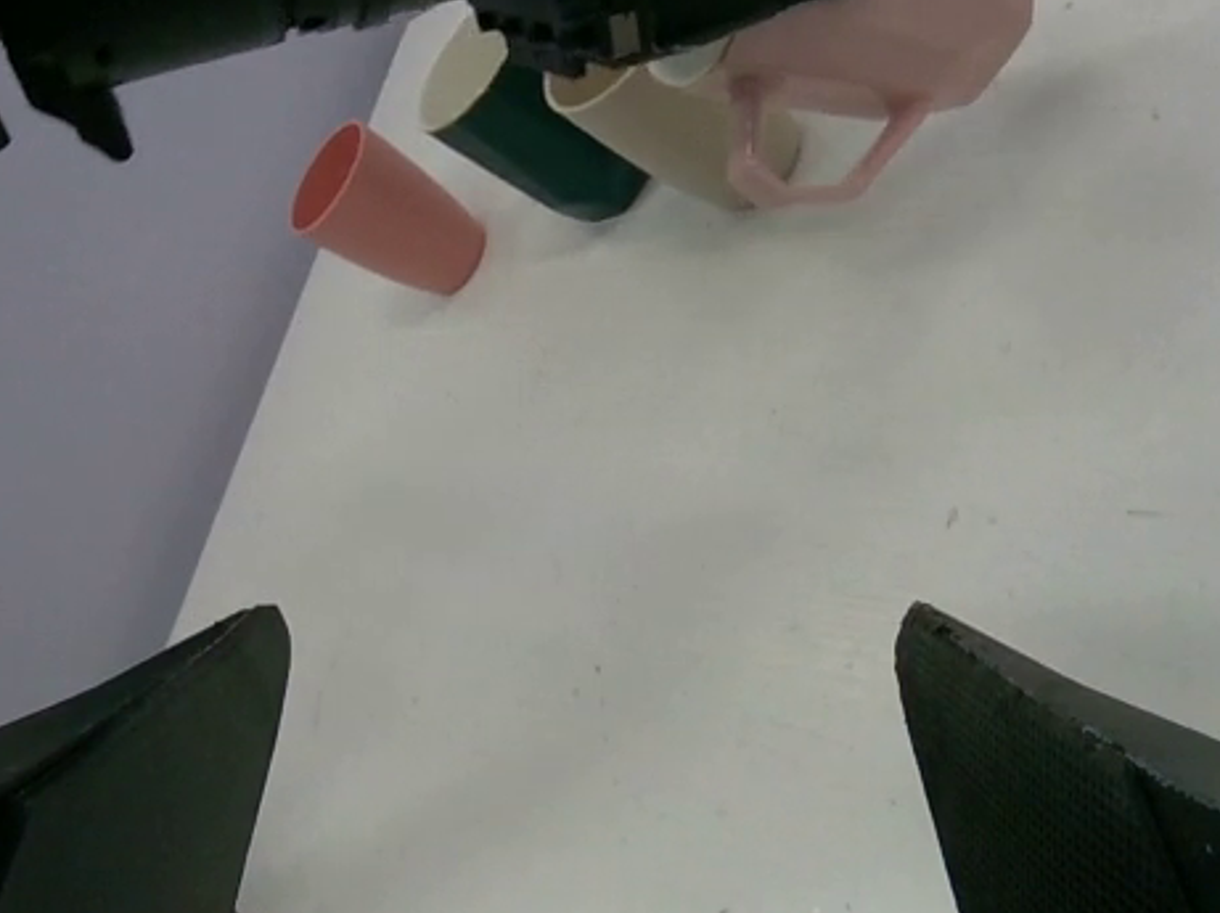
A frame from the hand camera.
Is the breadth of the pink cup seen at [371, 207] smaller than 10 cm? Write 1 for yes and 0 for no.
Answer: 1
Which one is closer up, the dark green cup seen at [482, 101] or the pink cup seen at [371, 207]?
Answer: The dark green cup.
How long is it, the pink cup seen at [371, 207] in centimetres?
Answer: 12.2 cm.
